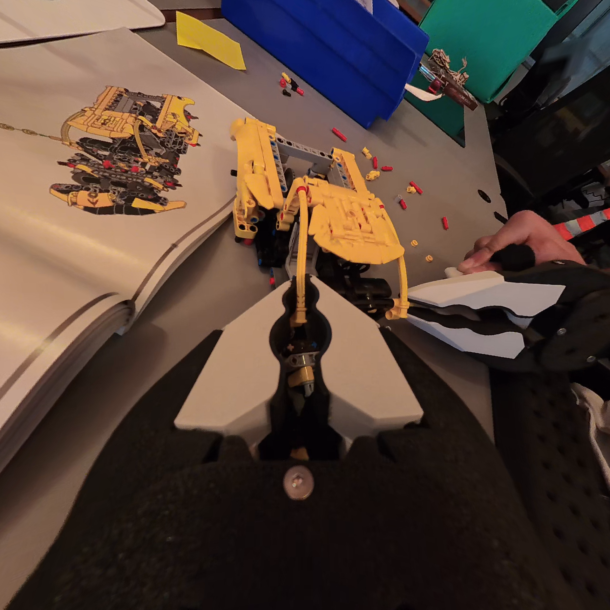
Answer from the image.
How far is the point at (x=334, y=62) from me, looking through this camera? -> 356 mm
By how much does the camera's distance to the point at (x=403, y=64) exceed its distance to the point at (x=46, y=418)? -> 217 mm
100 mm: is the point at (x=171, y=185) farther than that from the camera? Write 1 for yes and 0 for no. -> 1
